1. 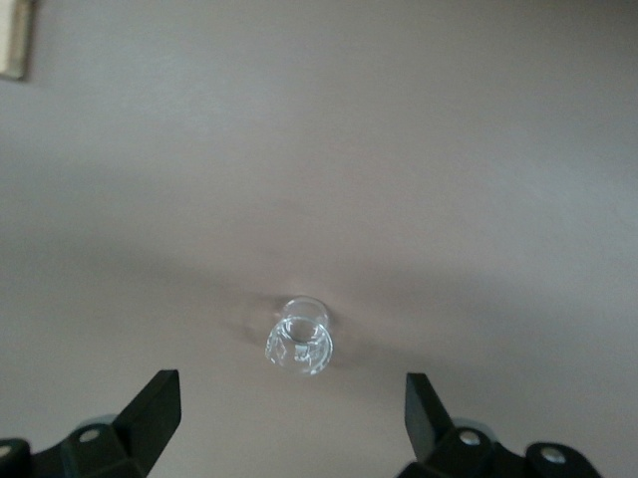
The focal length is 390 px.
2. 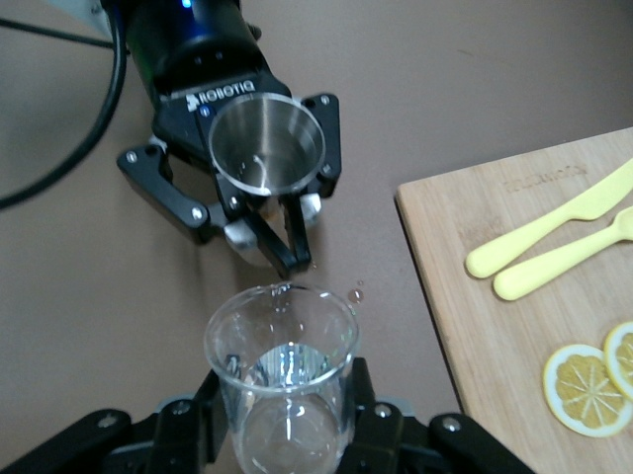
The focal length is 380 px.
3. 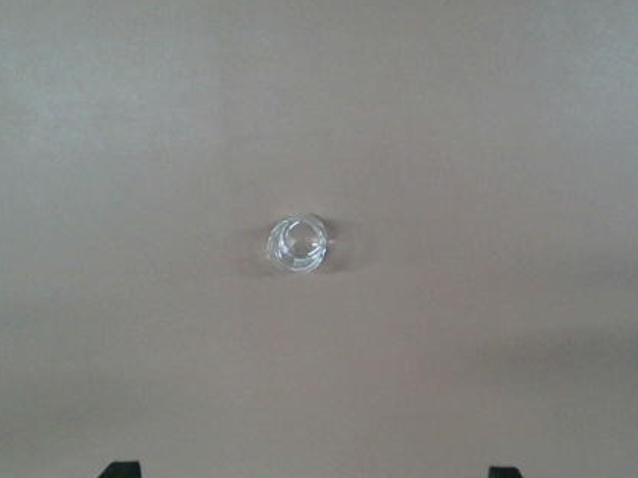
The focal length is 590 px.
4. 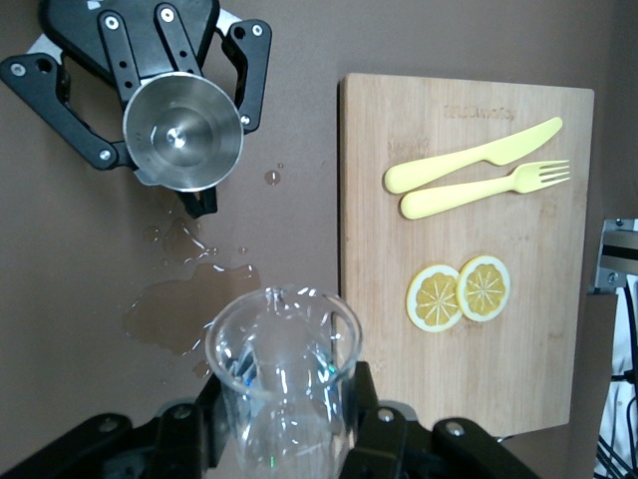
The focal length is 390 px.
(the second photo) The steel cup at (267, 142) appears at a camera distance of 19 cm.
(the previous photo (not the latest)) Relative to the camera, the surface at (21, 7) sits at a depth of 55 cm.
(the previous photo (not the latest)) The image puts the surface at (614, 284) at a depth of 54 cm.
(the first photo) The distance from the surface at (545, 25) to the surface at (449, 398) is 32 cm.
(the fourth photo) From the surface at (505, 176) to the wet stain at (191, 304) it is 28 cm.
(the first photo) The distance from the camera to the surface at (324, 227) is 33 cm.
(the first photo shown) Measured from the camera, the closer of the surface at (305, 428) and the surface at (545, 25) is the surface at (545, 25).
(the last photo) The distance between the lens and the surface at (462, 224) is 33 cm.
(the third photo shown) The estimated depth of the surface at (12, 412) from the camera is 61 cm.
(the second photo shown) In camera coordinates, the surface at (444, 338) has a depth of 28 cm.
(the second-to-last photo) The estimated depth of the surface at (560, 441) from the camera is 56 cm.
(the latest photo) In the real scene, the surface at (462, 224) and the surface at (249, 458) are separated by 26 cm, point to point.
